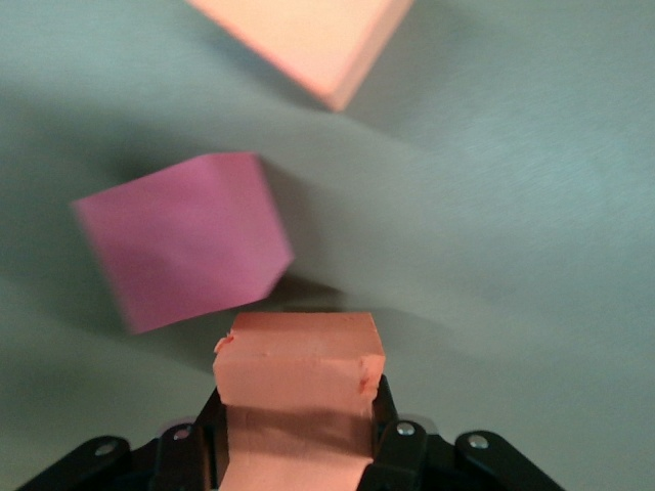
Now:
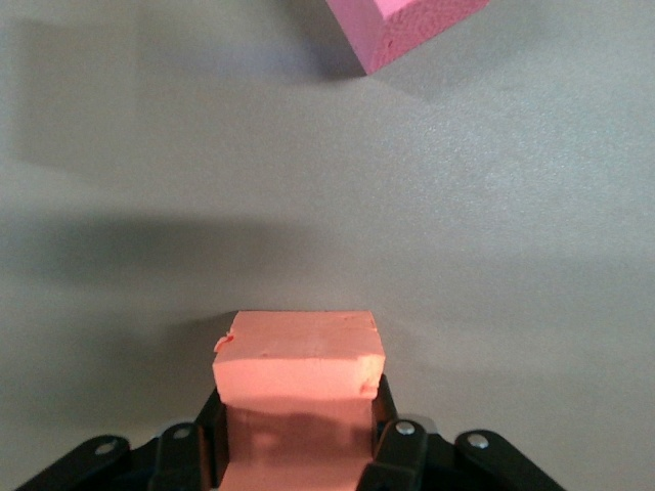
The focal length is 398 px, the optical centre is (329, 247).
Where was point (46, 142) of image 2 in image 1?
out of view
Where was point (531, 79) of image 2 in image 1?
hidden
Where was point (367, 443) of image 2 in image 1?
moved
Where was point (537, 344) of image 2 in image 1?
out of view
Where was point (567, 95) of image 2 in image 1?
hidden
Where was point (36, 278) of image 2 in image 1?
out of view
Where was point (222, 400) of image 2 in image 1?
on the gripper
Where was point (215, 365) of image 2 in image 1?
moved
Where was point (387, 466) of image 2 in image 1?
on the gripper
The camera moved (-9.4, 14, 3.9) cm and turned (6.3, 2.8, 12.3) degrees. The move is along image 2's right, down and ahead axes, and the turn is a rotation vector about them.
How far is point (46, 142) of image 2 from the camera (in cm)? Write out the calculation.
Same point in image 1: out of view, so can't triangulate
Estimated depth ~ 18.2 cm
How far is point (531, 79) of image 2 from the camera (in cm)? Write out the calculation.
Same point in image 1: hidden, so can't triangulate
Estimated depth ~ 17.5 cm
